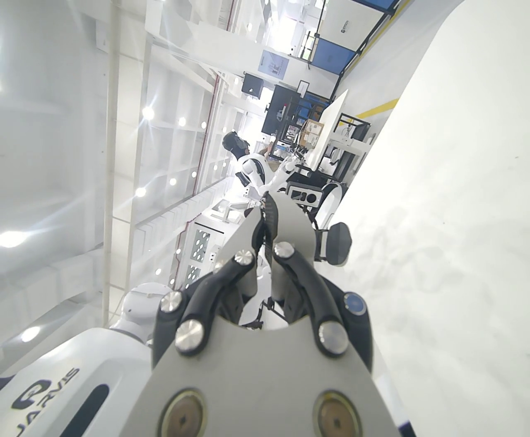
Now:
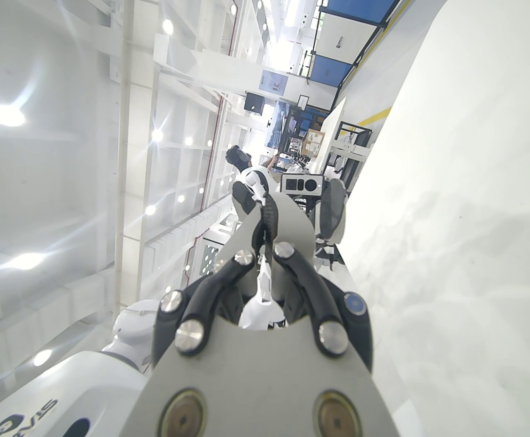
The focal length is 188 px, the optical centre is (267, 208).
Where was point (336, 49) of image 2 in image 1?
[340, 33]
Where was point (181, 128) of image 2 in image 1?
[175, 107]
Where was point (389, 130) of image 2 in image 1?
[390, 132]
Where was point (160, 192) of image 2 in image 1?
[152, 174]
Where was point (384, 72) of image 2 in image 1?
[386, 63]
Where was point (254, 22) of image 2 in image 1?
out of view
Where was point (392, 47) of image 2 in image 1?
[397, 38]
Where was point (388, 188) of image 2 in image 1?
[384, 188]
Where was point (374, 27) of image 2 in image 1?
[381, 13]
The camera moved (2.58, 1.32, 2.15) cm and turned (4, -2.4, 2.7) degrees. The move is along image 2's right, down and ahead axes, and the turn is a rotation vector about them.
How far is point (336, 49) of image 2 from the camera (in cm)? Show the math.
In image 1: (340, 33)
Lens distortion: small
Without the rotation = (340, 33) rotated by (-4, 2.4, -2.7) degrees = (337, 50)
Disparity in x = 337 - 336 = 1 px, too small to triangulate
Estimated depth ≈ 306.4 cm
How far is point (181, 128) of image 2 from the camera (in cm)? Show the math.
In image 1: (175, 107)
Lens distortion: small
Without the rotation = (175, 107) rotated by (-4, 2.4, -2.7) degrees = (183, 129)
Disparity in x = 183 - 181 = 2 px, too small to triangulate
Estimated depth ≈ 536.2 cm
